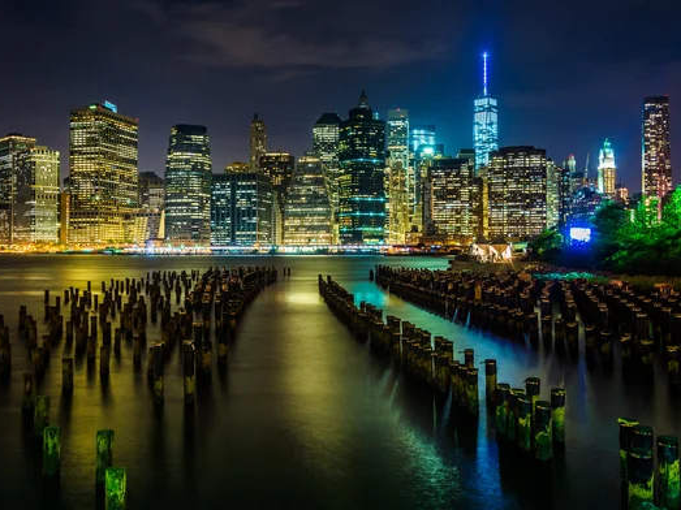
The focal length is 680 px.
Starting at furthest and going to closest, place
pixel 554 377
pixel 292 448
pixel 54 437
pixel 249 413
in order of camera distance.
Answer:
pixel 554 377, pixel 249 413, pixel 292 448, pixel 54 437

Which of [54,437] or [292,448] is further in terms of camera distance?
[292,448]

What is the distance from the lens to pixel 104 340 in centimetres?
2768

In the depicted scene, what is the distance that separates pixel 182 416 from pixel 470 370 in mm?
7666

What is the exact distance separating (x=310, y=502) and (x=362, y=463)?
2162 millimetres

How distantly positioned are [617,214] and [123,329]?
64.6 metres

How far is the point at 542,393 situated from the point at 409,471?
778cm

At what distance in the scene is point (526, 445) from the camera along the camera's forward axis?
14.2 m

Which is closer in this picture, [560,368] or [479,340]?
[560,368]

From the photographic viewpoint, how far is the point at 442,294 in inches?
1806

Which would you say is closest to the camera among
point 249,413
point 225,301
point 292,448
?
point 292,448

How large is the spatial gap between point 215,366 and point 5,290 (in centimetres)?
4735

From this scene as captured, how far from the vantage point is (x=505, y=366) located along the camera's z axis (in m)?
24.6

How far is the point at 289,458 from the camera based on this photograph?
49.3ft

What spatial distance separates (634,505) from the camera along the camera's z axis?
11147 millimetres

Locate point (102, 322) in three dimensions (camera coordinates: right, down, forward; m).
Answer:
(-11.17, 3.15, 31.57)

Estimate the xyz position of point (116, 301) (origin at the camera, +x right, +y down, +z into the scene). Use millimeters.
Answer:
(-15345, 3172, 46155)

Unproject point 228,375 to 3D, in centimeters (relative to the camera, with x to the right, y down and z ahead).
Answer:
(-385, 414, 2320)

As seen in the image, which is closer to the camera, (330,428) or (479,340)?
(330,428)

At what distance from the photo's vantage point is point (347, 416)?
60.3ft

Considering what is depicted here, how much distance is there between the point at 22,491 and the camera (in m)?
13.0

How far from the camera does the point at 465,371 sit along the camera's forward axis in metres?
17.4

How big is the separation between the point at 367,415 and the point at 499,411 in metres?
4.27
